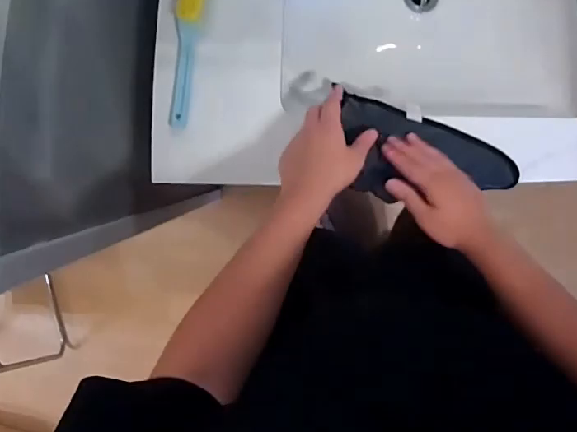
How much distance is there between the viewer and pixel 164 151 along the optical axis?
669mm

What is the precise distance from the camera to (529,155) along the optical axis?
0.636 metres

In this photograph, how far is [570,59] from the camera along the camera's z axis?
0.648m

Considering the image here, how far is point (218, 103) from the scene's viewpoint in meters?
0.660

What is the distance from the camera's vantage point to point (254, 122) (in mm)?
658

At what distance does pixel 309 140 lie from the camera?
57.9cm

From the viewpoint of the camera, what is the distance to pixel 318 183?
534 millimetres

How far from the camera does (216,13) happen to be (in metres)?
0.642

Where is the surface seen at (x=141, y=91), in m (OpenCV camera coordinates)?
(-0.251, -0.201, 0.814)

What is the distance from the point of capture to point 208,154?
66.7 centimetres

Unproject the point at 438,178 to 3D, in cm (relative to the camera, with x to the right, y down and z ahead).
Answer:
(17.6, -4.2, 57.9)
